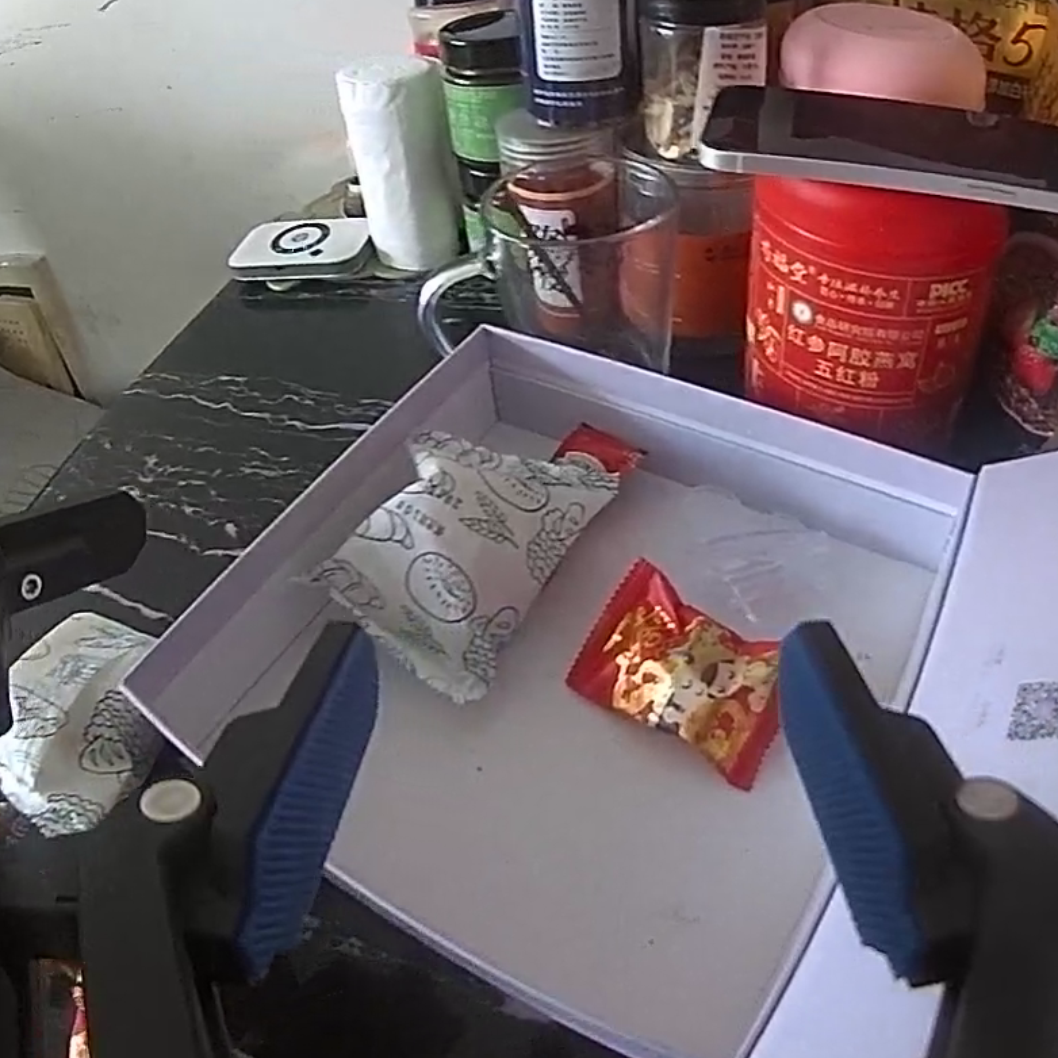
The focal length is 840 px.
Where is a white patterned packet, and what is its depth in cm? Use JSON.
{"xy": [451, 563], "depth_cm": 30.6}
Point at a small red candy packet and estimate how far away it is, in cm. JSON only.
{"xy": [654, 660], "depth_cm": 29.0}
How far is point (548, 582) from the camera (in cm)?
35.3
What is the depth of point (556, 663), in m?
0.322
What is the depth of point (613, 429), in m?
0.393
